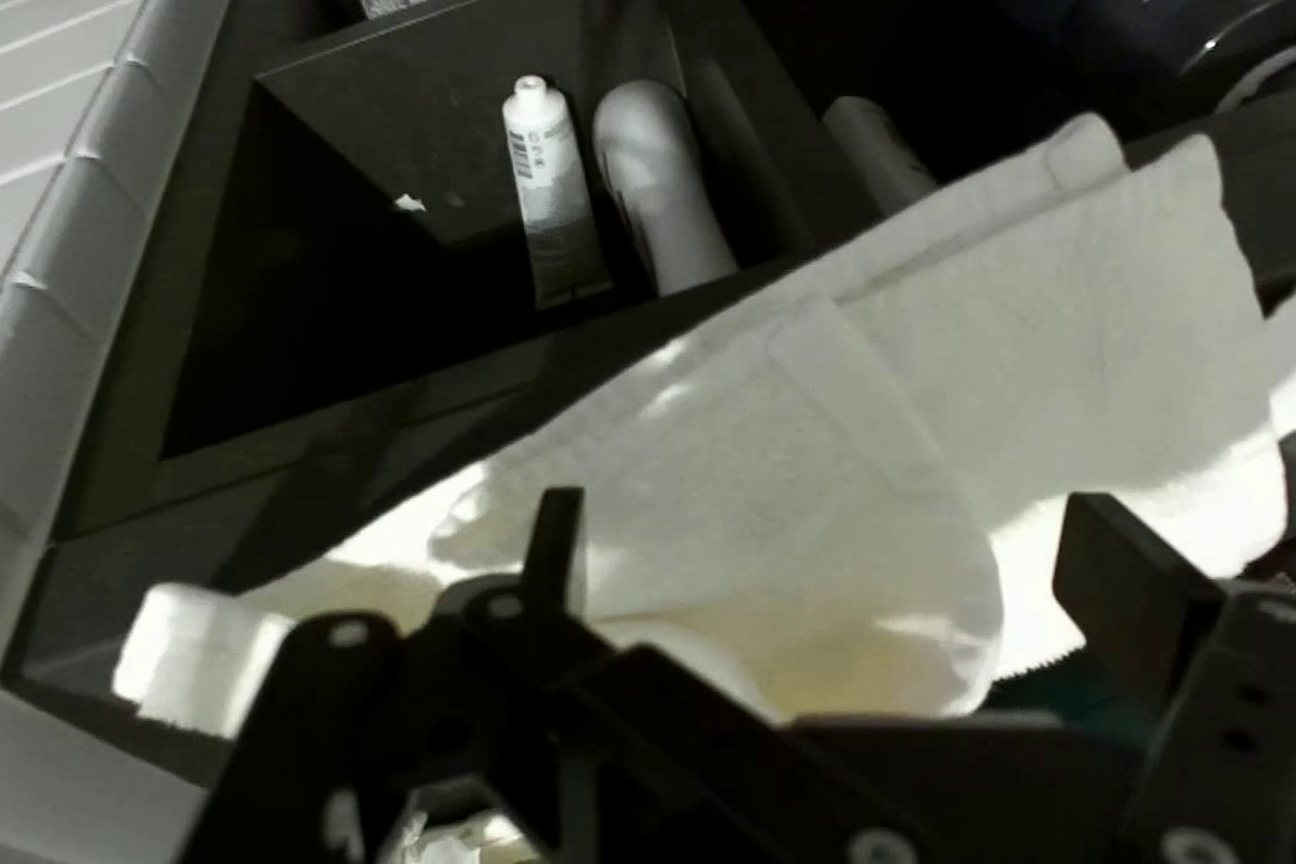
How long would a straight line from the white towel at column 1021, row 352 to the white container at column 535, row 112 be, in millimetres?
It comes to 299mm.
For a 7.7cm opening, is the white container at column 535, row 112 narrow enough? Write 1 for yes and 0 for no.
1
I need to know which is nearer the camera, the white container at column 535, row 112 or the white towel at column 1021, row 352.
The white towel is nearer.
